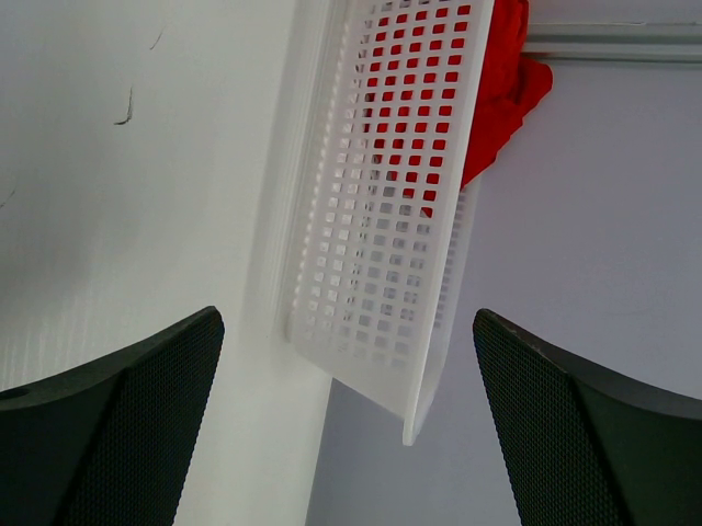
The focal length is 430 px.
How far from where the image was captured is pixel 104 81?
14.7 centimetres

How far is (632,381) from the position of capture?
0.279 feet

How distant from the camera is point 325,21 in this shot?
28.4 centimetres

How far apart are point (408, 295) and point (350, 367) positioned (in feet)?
0.20

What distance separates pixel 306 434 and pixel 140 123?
31.5cm

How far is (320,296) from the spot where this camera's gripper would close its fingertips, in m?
0.14

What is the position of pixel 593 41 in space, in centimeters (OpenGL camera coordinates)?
(24.6, 22.6, -43.3)

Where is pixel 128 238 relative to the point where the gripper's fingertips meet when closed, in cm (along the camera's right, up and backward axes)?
(-8.5, 2.7, -1.9)

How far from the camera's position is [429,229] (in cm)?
25.1

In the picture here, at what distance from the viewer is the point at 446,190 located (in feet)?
0.80

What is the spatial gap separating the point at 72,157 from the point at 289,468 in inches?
12.39

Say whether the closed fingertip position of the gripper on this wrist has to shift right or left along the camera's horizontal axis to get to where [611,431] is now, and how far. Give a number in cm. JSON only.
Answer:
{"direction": "right", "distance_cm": 4.5}

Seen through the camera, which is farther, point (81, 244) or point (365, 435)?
point (365, 435)

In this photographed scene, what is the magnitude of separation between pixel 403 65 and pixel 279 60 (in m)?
0.08

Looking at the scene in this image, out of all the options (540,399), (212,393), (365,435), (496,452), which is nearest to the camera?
(540,399)

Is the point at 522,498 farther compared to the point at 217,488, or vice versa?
the point at 217,488

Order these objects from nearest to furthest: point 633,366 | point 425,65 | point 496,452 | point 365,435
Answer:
1. point 425,65
2. point 633,366
3. point 496,452
4. point 365,435

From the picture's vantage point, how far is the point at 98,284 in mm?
159

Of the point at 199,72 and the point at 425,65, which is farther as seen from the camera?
the point at 425,65

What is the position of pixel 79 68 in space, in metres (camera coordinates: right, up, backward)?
(-0.088, 0.063, -0.138)

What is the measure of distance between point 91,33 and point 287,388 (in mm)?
266

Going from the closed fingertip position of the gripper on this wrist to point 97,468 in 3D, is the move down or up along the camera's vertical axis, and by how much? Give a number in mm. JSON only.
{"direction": "down", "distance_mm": 19}

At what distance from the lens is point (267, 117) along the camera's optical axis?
0.24 m

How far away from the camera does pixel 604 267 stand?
17.57 inches

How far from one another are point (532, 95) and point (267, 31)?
0.33 m

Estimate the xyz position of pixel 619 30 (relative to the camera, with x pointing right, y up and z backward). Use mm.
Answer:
(261, 228, -417)

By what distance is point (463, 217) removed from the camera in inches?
19.03
